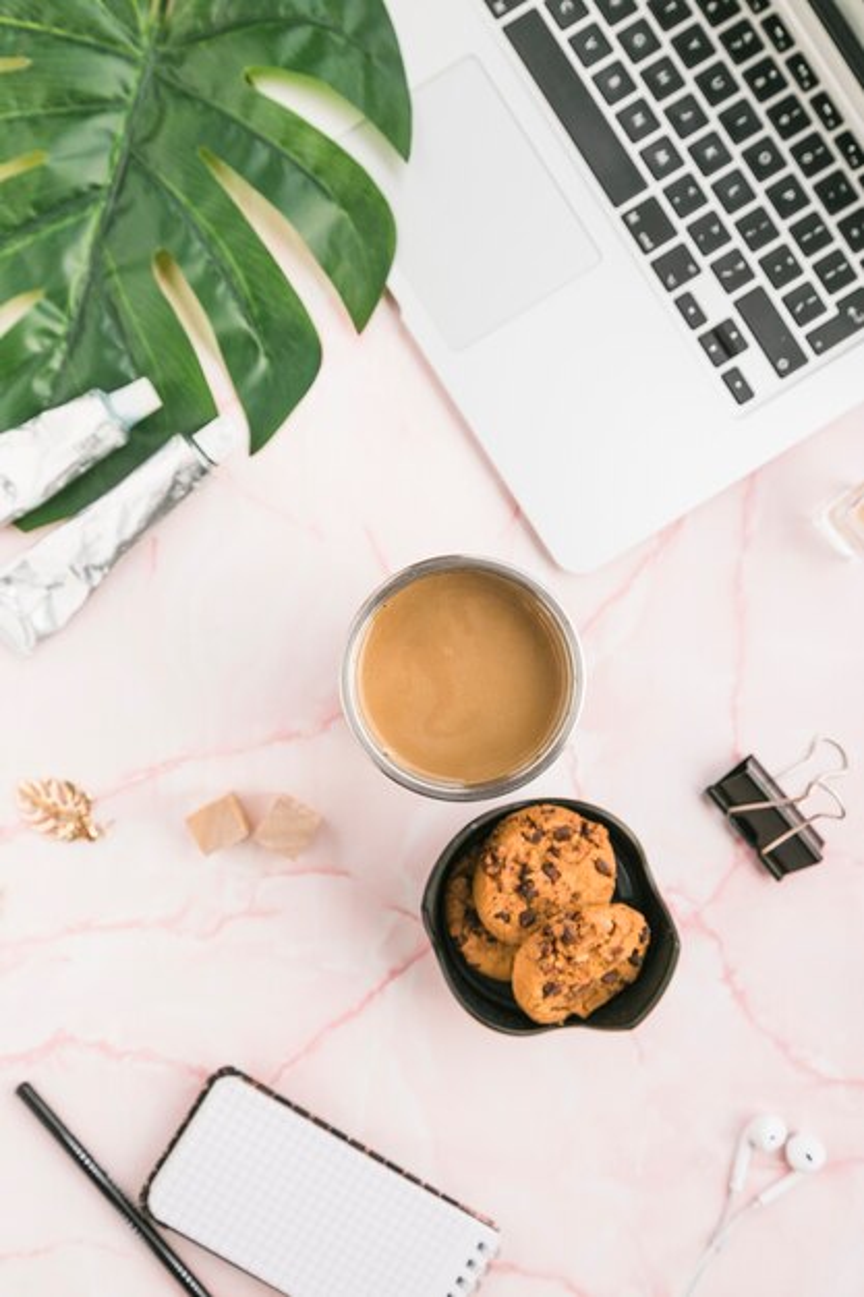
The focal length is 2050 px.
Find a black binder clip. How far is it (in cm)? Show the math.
Location: (782, 811)
Edges: (730, 823), (836, 794)
Span in the image = √((836 − 730)² + (823 − 794)²) = 110 px
True span ≈ 4.7 cm
Distance from the camera = focal length × true span / span in the image = 2050 × 4.7 / 110 = 87.6 cm
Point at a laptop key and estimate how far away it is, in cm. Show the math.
Location: (577, 108)
Edges: (519, 19), (632, 197)
Span in the image = √((632 − 519)² + (197 − 19)²) = 211 px
True span ≈ 8.8 cm
Distance from the camera = focal length × true span / span in the image = 2050 × 8.8 / 211 = 85.5 cm
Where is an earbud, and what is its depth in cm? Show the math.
Location: (757, 1140)
Edges: (730, 1192), (775, 1115)
Span in the image = √((775 − 730)² + (1192 − 1115)²) = 89 px
True span ≈ 3.9 cm
Distance from the camera = focal length × true span / span in the image = 2050 × 3.9 / 89 = 89.8 cm
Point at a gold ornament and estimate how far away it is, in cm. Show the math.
Location: (56, 809)
Edges: (19, 788), (100, 833)
Span in the image = √((100 − 19)² + (833 − 788)²) = 93 px
True span ≈ 3.9 cm
Distance from the camera = focal length × true span / span in the image = 2050 × 3.9 / 93 = 86.0 cm
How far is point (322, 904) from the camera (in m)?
0.89
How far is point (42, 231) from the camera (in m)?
0.85
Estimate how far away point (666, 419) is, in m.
0.87
